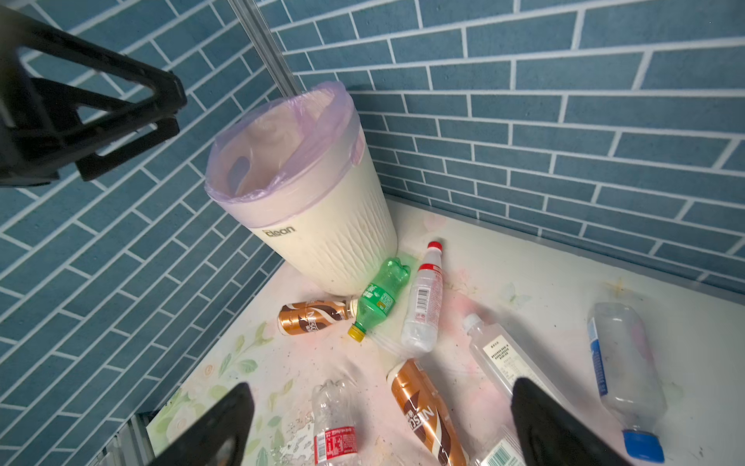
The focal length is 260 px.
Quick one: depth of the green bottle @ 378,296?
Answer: 0.478 meters
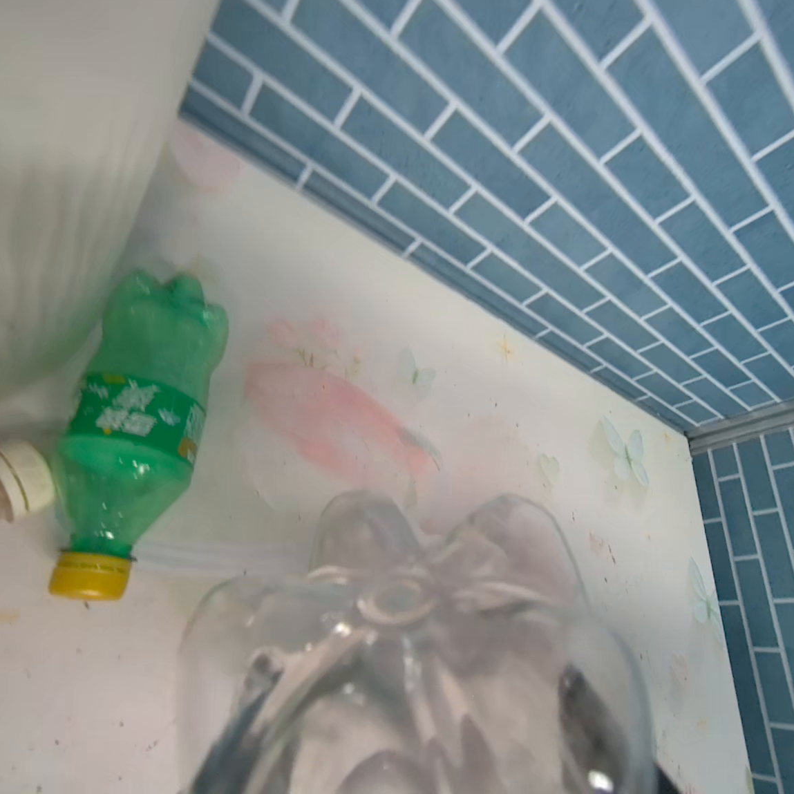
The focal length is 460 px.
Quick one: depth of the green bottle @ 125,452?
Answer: 0.217 meters
